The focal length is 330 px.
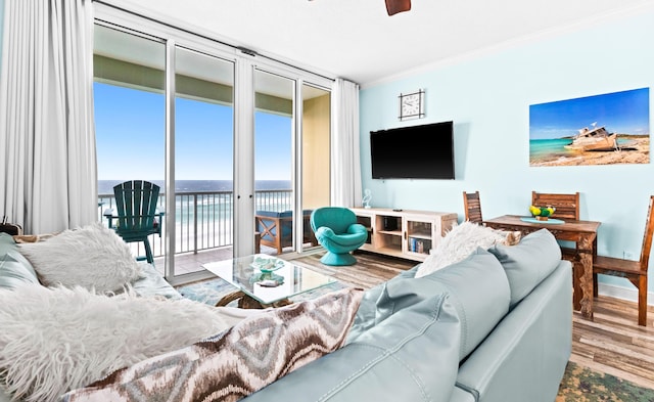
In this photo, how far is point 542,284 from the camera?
140 centimetres

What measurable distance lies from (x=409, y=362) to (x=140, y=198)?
338 cm

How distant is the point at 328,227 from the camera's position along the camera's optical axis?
14.6 feet

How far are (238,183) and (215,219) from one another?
1.68 metres

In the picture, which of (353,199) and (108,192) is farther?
(353,199)

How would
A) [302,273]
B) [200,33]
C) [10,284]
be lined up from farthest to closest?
[200,33] > [302,273] > [10,284]

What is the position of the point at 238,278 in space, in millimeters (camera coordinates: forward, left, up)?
(2420, 641, -563)

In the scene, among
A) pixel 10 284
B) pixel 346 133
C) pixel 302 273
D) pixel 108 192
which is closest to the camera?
pixel 10 284

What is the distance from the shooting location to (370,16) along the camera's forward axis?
315cm

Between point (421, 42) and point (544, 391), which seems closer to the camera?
point (544, 391)

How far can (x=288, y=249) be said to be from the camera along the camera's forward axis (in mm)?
4820

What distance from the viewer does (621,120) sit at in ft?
9.93

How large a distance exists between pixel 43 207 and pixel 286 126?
3140 millimetres

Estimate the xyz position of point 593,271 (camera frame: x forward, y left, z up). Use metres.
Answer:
(2.62, -2.09, -0.55)

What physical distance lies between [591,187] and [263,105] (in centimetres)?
424

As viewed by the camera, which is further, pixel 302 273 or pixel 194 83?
pixel 194 83

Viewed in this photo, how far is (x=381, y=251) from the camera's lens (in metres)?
4.57

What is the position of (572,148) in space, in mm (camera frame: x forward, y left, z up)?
(3291, -2424, 514)

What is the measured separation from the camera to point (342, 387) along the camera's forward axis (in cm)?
54

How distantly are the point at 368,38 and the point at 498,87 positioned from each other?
5.24ft

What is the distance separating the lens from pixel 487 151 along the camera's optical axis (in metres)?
3.92

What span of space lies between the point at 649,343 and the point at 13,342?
324 cm

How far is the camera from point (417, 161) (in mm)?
4484
